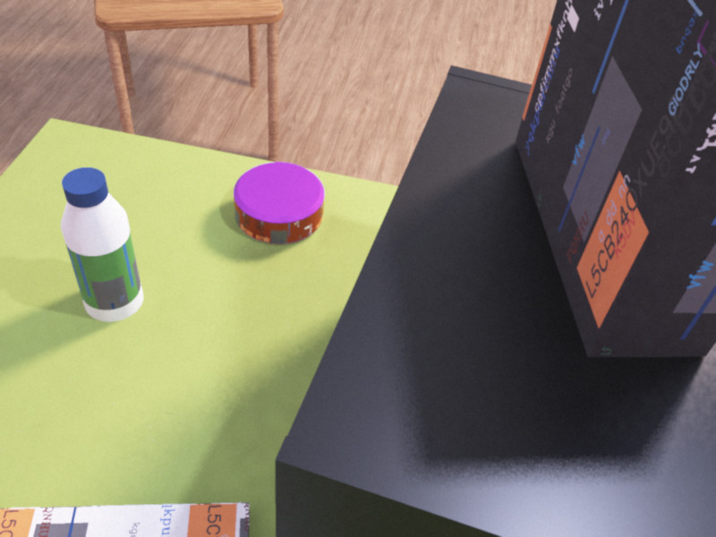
How far apart, point to point, are the can at (278, 202) and the bottle at (99, 247) in cm?
=> About 17.9 centimeters
Quick one: depth of the bottle at (99, 247) in cm?
=> About 54.1 centimeters
Looking at this photo, is the can at (278, 202) farther from the camera than the surface at (574, 398)? Write 1 for yes and 0 for no.
=> 1
Guess how far the surface at (307, 456) is from the lens. (in cm)
=> About 29.8 centimeters
What's the depth to the surface at (263, 261) in cm?
=> About 66.2 centimeters
depth check: the surface at (332, 37) vs the surface at (371, 214), which is farther
=> The surface at (332, 37)
what depth is the surface at (573, 532) at
(in cm)
=> About 28.5 centimeters
What's the range from the camera to the surface at (250, 5) in cm?
=> About 174.8 centimeters
